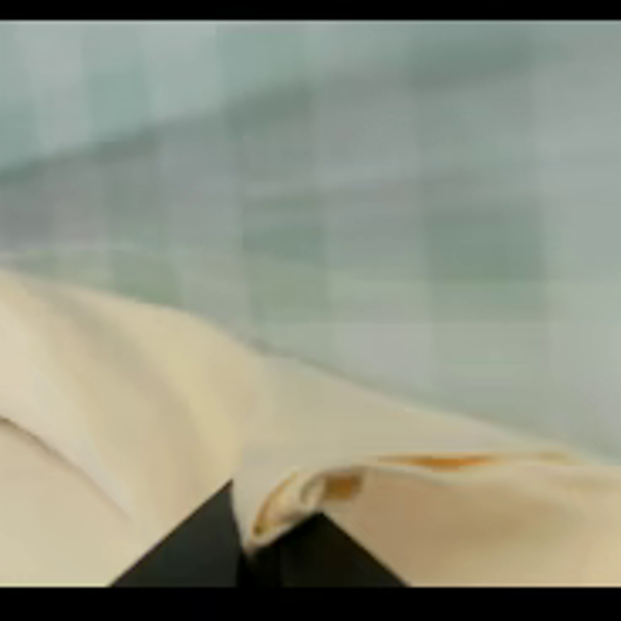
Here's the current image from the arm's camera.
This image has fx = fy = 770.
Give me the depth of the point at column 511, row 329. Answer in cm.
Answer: 25.3 centimeters
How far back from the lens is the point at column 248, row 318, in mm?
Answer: 313 millimeters
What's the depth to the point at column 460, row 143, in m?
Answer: 0.250 meters
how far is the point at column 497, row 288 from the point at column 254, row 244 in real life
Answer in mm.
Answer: 98 millimeters
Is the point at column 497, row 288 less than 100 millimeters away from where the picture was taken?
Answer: no
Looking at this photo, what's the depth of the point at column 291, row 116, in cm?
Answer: 28.2 centimeters
